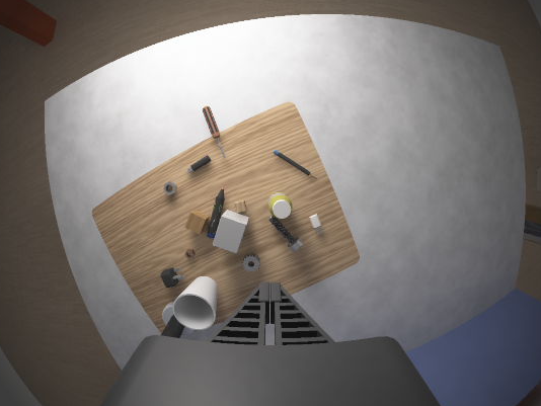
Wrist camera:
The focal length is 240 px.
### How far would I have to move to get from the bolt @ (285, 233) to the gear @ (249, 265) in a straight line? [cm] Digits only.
10.3

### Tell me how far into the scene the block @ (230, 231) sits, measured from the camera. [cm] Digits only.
42.0

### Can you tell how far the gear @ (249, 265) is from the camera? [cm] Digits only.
48.8

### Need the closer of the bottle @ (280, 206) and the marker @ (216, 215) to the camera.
bottle

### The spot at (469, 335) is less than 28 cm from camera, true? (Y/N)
N.

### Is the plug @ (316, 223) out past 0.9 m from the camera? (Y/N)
N.

